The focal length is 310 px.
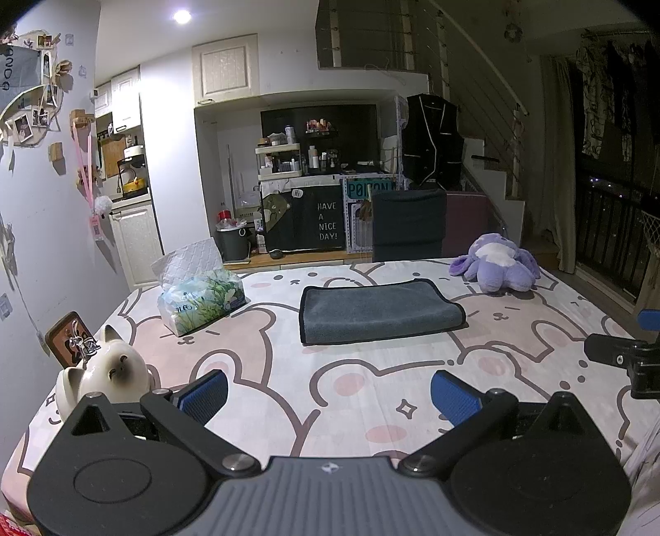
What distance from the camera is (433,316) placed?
52.1 cm

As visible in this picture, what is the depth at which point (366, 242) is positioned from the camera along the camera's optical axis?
229.6 centimetres

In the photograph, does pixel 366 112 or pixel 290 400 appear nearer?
pixel 290 400

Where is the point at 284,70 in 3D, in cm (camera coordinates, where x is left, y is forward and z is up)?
(29.6, 161.7, 153.6)

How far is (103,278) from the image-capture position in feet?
3.170

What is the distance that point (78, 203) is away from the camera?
792mm

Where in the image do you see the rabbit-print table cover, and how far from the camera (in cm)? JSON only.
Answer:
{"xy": [330, 384], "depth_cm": 42.8}

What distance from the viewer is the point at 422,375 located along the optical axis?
429mm

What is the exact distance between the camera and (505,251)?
2.174 feet

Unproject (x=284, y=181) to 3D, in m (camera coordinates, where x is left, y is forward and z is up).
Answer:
(0.327, 2.116, 0.872)

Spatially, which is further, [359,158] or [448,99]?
[359,158]

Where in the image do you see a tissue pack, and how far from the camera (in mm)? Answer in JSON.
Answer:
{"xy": [202, 299], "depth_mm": 560}

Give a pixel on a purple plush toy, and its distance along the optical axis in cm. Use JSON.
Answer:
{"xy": [497, 268], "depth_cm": 61.1}

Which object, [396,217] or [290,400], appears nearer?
[290,400]

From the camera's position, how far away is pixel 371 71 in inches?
65.11

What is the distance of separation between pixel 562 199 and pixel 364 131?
2057 mm

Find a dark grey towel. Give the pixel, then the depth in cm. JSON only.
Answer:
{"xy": [380, 311], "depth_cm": 57.1}

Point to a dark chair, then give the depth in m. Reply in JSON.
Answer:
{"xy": [408, 225], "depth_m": 1.380}

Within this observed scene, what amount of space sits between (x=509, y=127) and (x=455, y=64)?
674 millimetres

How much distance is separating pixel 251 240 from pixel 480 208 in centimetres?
181.6

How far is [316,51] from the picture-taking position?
5.123 ft

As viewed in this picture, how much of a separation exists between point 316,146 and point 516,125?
165.5 cm
